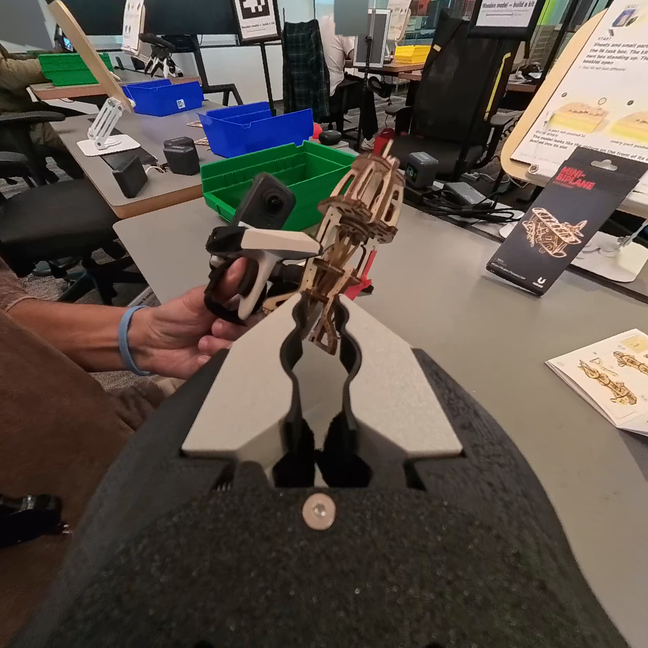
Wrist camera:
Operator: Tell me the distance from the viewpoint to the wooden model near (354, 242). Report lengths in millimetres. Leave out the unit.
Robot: 163
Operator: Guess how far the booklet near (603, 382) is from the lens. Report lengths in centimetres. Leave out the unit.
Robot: 32.0
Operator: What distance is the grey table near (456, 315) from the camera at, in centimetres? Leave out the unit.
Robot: 40.9
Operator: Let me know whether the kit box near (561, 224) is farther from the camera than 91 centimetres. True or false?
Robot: False.
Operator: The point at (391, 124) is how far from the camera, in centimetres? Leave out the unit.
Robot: 315.1
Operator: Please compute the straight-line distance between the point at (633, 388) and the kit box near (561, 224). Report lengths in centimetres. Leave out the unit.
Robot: 24.3
